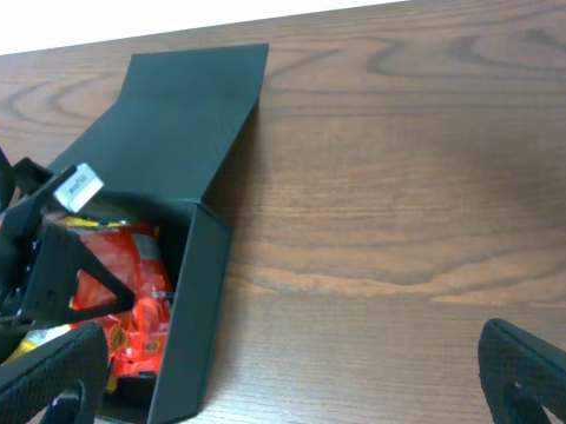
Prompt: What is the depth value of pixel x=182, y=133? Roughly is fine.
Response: 0.41 m

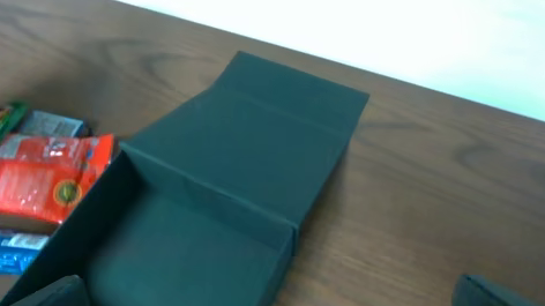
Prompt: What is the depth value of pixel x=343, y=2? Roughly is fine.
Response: 0.49 m

